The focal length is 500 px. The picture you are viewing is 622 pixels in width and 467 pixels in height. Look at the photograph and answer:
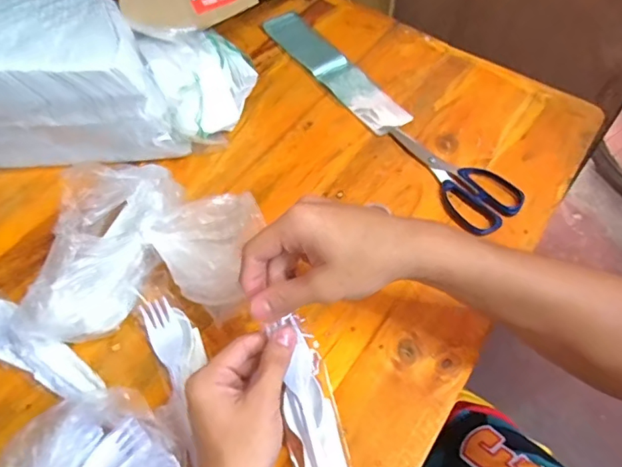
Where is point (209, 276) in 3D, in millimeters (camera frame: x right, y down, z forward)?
(-88, 37, 435)

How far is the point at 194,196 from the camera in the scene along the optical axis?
53.6 centimetres

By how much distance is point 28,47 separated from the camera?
18.01 inches

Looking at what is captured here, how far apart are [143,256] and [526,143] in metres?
0.453

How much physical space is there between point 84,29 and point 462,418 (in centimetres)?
56.8

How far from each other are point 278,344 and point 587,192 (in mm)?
1403

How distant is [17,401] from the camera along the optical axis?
1.377 ft

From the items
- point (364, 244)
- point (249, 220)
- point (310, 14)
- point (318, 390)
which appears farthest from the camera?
point (310, 14)

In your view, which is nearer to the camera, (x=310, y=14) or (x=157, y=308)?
(x=157, y=308)

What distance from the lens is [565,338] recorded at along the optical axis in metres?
0.350

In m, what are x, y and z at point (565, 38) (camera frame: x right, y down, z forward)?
(0.421, -0.322, 0.812)

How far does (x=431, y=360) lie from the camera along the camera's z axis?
43.9 centimetres

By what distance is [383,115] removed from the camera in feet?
1.969

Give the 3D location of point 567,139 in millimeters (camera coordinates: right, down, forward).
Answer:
(308, -113, 590)

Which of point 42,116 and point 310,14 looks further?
point 310,14

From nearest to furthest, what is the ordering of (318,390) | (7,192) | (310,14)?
(318,390) < (7,192) < (310,14)

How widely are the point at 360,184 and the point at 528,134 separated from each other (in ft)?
0.755

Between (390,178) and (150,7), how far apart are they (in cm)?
31.1

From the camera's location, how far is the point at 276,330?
0.381 metres

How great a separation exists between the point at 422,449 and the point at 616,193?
133.4 centimetres

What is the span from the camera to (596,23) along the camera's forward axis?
0.759 meters

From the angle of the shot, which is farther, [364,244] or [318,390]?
[318,390]

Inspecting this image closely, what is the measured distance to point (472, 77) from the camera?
63.6cm
